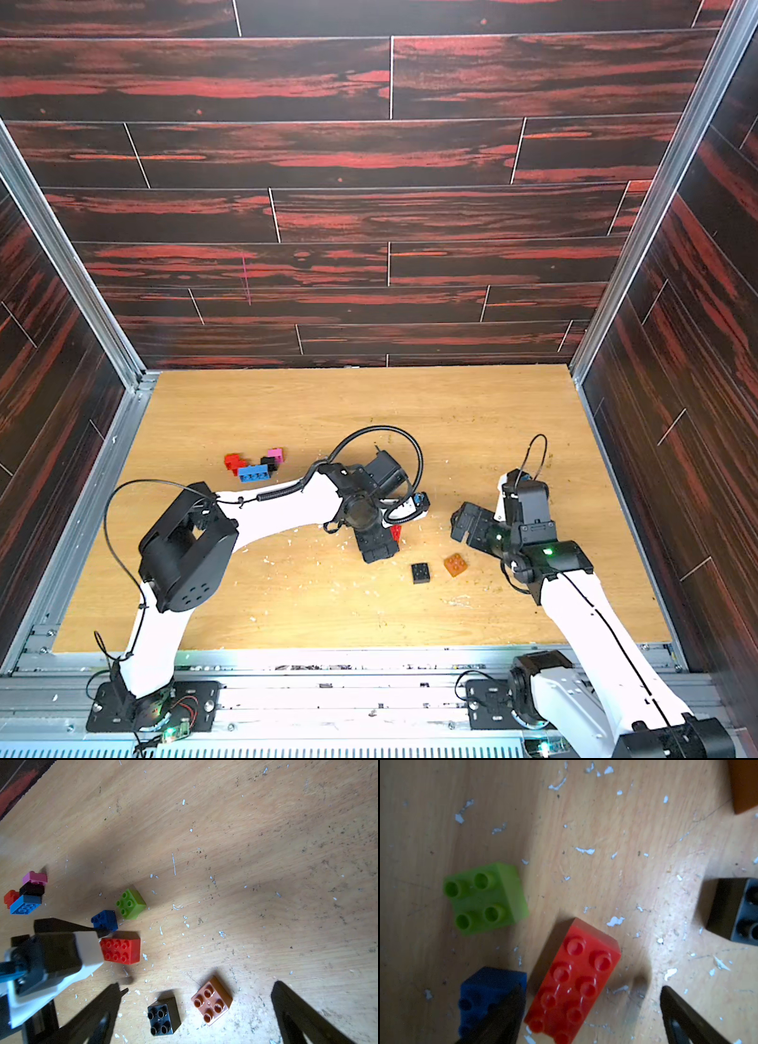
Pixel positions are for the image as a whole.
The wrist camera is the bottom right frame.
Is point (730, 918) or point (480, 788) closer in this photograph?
point (730, 918)

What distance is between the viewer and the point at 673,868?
0.295 feet

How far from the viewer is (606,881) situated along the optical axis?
0.10 meters

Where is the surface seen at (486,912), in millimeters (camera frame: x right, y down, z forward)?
(-42, 5, 87)

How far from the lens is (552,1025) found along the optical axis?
9.3cm

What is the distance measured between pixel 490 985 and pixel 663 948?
10.6 cm

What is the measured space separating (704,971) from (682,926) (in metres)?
0.03

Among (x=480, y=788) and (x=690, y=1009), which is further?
(x=480, y=788)

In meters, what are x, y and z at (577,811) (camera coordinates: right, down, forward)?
(0.006, -0.050, 0.094)

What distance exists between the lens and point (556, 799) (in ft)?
0.31

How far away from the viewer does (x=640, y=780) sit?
87mm

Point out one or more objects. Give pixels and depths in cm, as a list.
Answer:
- dark blue brick [488, 985]: 9.4 cm
- lime green brick [484, 897]: 8.9 cm
- red brick [572, 981]: 8.8 cm

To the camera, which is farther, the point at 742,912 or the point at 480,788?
the point at 480,788

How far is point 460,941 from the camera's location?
0.12 meters

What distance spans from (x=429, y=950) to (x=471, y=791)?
0.10 metres

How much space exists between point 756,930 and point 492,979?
151 mm

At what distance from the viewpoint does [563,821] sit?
9.6 cm

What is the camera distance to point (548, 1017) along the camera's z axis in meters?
0.09
